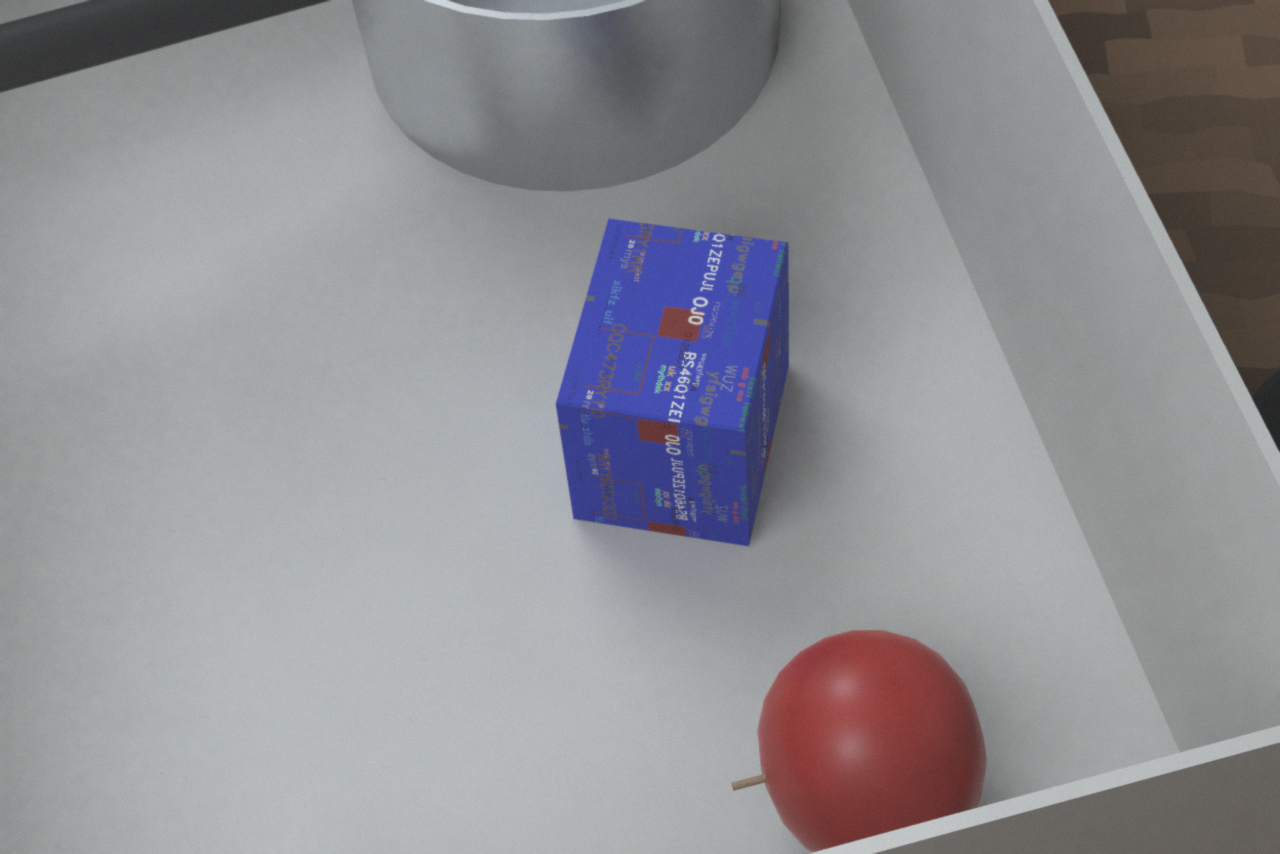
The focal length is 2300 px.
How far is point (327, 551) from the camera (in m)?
0.79
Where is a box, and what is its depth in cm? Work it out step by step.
Location: (676, 381)
Opposite edges: (649, 530), (696, 230)
Apparent size = √((696 − 649)² + (530 − 230)²) = 304 px
Real size ≈ 10.3 cm
Distance from the camera = focal length × real size / apparent size = 2300 × 10.3 / 304 = 77.9 cm
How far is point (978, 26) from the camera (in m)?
0.75
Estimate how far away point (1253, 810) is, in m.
0.58
